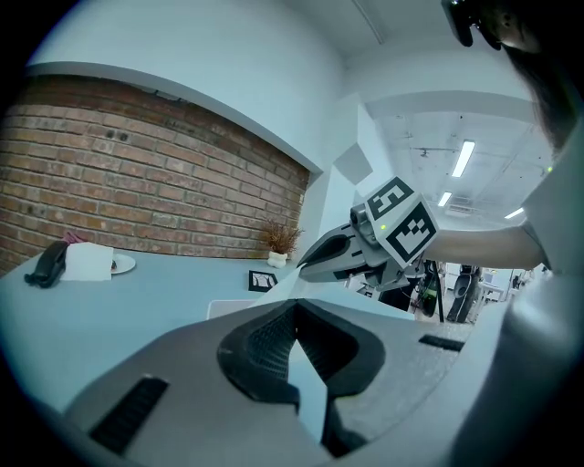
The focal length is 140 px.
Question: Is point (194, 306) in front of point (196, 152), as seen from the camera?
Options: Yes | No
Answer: Yes

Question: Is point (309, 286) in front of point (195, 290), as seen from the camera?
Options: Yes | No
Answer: Yes

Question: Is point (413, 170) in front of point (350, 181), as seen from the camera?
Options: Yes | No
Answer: No

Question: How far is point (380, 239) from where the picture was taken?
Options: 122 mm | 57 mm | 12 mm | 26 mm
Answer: 122 mm

